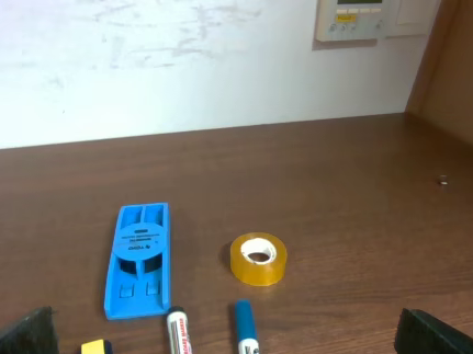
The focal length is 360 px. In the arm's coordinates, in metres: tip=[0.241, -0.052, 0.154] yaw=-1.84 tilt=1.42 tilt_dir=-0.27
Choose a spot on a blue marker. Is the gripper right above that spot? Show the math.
Blue marker: pixel (248, 345)
Spot straight below the gripper: below the picture
Offset right in the picture ≈ 0.013 m
Offset up in the picture ≈ 0.098 m
Picture right, in the arm's axes = (cos(yaw), sin(yaw)) = (cos(-1.84), sin(-1.84)) = (-0.266, -0.964)
Picture up, in the arm's axes = (-sin(yaw), cos(yaw)) = (0.964, -0.266)
Move = offset right · picture right + offset up · picture up = 0.013 · (-0.266, -0.964) + 0.098 · (0.964, -0.266) = (0.091, -0.039) m
Target = tip + move = (0.241, -0.052) + (0.091, -0.039) = (0.332, -0.091) m
Length of the move = √(0.091² + (-0.039)²) = 0.099 m
Lined up (within 0.02 m)? 0.099 ≥ 0.02, so no
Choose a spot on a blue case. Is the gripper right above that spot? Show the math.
Blue case: pixel (138, 266)
Spot straight below the gripper: below the picture
Offset right in the picture ≈ -0.082 m
Offset up in the picture ≈ 0.169 m
Picture right, in the arm's axes = (cos(yaw), sin(yaw)) = (cos(-1.84), sin(-1.84)) = (-0.266, -0.964)
Picture up, in the arm's axes = (-sin(yaw), cos(yaw)) = (0.964, -0.266)
Move = offset right · picture right + offset up · picture up = -0.082 · (-0.266, -0.964) + 0.169 · (0.964, -0.266) = (0.185, 0.034) m
Target = tip + move = (0.241, -0.052) + (0.185, 0.034) = (0.426, -0.018) m
Length of the move = √(0.185² + 0.034²) = 0.188 m
Lined up (within 0.02 m)? 0.188 ≥ 0.02, so no
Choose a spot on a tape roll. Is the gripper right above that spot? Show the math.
Tape roll: pixel (258, 250)
Spot straight below the gripper: below the picture
Offset right in the picture ≈ 0.027 m
Offset up in the picture ≈ 0.210 m
Picture right, in the arm's axes = (cos(yaw), sin(yaw)) = (cos(-1.84), sin(-1.84)) = (-0.266, -0.964)
Picture up, in the arm's axes = (-sin(yaw), cos(yaw)) = (0.964, -0.266)
Move = offset right · picture right + offset up · picture up = 0.027 · (-0.266, -0.964) + 0.210 · (0.964, -0.266) = (0.195, -0.082) m
Target = tip + move = (0.241, -0.052) + (0.195, -0.082) = (0.436, -0.134) m
Length of the move = √(0.195² + (-0.082)²) = 0.212 m
Lined up (within 0.02 m)? 0.212 ≥ 0.02, so no
